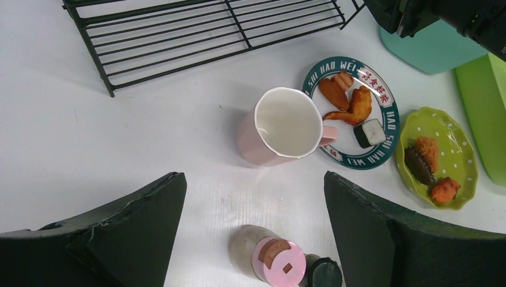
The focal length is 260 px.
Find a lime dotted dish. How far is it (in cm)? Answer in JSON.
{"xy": [429, 122], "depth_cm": 50.9}
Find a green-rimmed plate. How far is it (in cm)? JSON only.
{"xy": [357, 158], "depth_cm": 42.9}
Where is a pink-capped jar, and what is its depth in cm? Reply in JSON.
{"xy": [268, 257], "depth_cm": 25.1}
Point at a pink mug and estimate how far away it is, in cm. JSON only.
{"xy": [281, 133], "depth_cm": 36.0}
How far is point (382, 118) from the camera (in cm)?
47.2
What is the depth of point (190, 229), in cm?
33.2
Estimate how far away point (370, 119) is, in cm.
46.6
